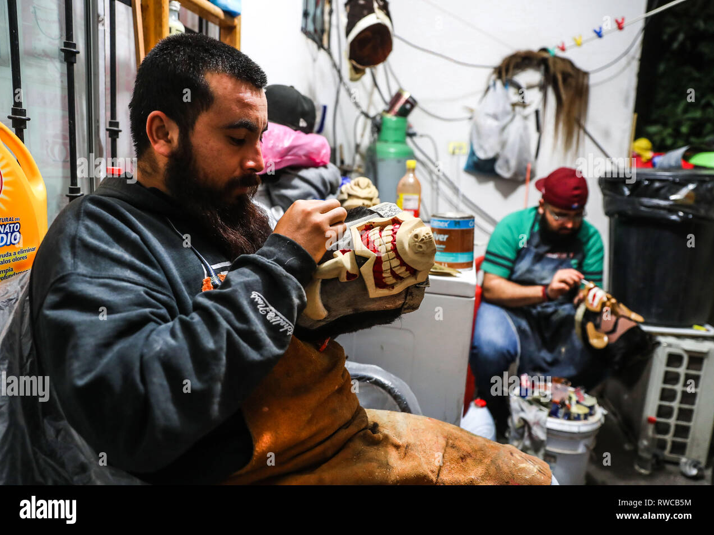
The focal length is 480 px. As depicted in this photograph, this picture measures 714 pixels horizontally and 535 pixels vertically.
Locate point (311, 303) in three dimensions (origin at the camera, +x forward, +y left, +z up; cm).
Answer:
(81, 8, -6)

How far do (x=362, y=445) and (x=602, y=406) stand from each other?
2199mm

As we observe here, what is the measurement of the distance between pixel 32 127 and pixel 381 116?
83.8 inches

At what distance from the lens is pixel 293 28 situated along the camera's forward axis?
225 cm

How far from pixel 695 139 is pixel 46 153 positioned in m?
3.61

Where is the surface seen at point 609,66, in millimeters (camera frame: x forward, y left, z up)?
(3089, -1611, 1280)

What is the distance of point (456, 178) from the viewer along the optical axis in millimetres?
3316

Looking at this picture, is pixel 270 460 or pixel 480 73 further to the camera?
pixel 480 73

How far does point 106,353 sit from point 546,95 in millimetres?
3141

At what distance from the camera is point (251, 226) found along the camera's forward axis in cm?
99

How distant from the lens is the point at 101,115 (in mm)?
1274

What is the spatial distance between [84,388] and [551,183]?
6.75 feet

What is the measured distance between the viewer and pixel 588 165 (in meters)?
3.20

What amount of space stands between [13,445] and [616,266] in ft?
7.67

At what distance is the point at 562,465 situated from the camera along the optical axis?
68.7 inches

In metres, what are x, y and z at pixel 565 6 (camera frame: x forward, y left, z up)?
(3.05, -1.31, 1.64)

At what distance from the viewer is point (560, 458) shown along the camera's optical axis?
174 cm

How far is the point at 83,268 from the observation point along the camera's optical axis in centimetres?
69

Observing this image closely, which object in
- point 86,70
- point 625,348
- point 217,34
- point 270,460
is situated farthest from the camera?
point 625,348

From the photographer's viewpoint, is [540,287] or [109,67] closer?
[109,67]

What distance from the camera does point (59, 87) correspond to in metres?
1.15

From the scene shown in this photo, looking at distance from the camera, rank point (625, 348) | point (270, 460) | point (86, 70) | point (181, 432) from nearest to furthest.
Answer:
point (181, 432) < point (270, 460) < point (86, 70) < point (625, 348)

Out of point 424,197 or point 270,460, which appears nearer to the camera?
point 270,460
